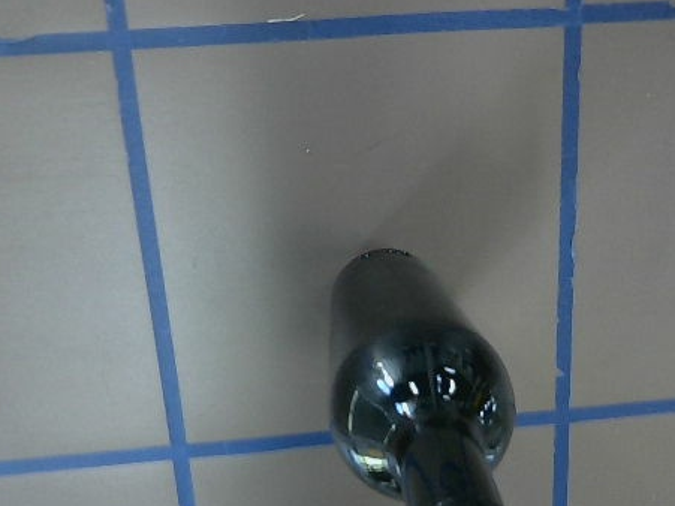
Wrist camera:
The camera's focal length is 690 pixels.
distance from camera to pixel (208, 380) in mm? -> 416
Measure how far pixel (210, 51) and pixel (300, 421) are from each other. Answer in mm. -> 220
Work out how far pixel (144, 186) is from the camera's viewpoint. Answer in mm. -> 388
